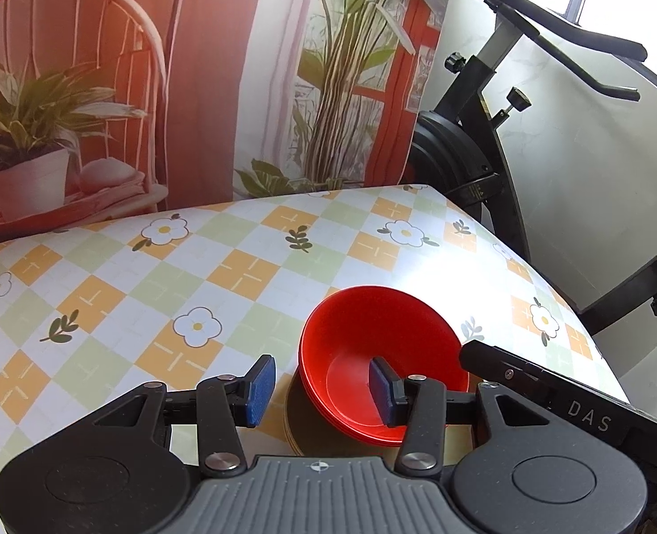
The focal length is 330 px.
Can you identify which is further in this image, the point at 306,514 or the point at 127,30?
the point at 127,30

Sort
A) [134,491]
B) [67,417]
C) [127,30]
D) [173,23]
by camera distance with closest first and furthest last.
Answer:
[134,491], [67,417], [127,30], [173,23]

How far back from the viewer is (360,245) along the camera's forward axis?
0.406 metres

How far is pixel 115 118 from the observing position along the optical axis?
13.65 inches

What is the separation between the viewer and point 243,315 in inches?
11.61

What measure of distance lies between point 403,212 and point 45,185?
533 mm

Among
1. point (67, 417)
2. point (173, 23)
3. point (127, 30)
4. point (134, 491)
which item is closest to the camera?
point (134, 491)

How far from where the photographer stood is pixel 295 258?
14.33 inches

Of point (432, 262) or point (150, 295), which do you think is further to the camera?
point (432, 262)

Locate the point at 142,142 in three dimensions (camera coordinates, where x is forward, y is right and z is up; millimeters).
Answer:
(403, -264, 183)

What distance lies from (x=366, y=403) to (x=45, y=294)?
0.323m

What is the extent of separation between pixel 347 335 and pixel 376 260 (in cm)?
16.3

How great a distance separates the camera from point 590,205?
0.719 meters

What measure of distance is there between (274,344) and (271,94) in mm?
388

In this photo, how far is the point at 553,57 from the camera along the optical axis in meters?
0.631

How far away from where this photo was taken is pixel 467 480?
4.9 cm

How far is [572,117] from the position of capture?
0.672 metres

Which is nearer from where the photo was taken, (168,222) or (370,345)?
(370,345)

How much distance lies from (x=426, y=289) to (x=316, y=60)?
39.0 centimetres

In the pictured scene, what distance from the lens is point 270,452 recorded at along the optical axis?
211 mm

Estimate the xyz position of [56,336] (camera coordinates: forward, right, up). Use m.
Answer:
(0.222, -0.245, -0.059)

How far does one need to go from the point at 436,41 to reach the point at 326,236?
0.498 m

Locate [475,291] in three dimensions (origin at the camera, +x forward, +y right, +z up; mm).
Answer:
(394, 186, -29)
